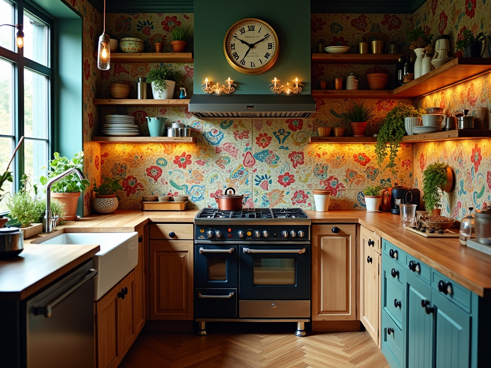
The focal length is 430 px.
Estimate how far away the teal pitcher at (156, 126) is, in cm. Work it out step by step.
Edges: (146, 118), (166, 118)
True span ≈ 18.6 cm
Apparent span = 166 - 146 = 20 px
Depth = focal length · true span / apparent span = 430 · 18.6 / 20 = 399.9 cm
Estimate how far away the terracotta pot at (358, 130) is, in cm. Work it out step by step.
Edges: (350, 124), (367, 124)
True span ≈ 15.4 cm
Apparent span = 367 - 350 = 17 px
Depth = focal length · true span / apparent span = 430 · 15.4 / 17 = 389.5 cm
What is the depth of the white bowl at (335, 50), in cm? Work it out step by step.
Edges: (324, 49), (349, 49)
True span ≈ 23.0 cm
Apparent span = 349 - 324 = 25 px
Depth = focal length · true span / apparent span = 430 · 23.0 / 25 = 395.6 cm
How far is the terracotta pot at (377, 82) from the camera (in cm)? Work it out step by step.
Edges: (366, 77), (388, 77)
True span ≈ 20.3 cm
Apparent span = 388 - 366 = 22 px
Depth = focal length · true span / apparent span = 430 · 20.3 / 22 = 396.8 cm
